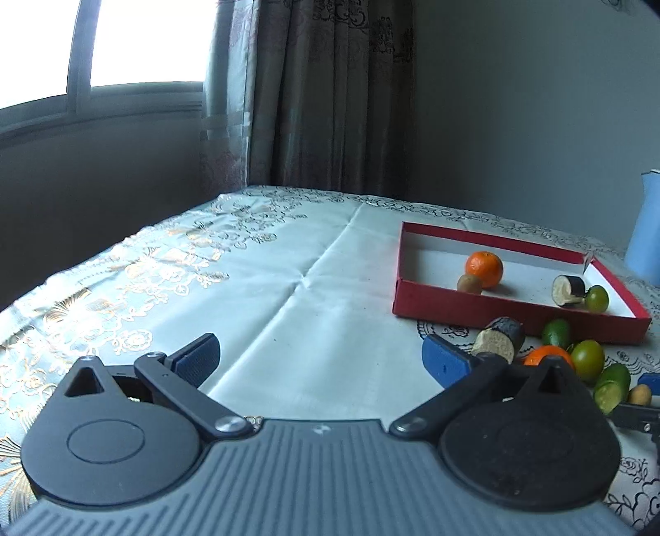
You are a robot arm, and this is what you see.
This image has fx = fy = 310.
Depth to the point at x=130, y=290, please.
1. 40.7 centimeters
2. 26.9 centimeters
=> 2. 26.9 centimeters
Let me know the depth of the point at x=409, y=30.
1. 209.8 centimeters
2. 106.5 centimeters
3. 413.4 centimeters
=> 2. 106.5 centimeters
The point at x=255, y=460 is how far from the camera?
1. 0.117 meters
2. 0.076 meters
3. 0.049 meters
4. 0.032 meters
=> 3. 0.049 meters
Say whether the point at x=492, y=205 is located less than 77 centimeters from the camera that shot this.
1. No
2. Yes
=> 1. No
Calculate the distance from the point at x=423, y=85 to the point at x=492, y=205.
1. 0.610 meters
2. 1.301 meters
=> 1. 0.610 meters
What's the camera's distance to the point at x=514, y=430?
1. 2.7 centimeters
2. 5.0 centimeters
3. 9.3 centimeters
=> 2. 5.0 centimeters
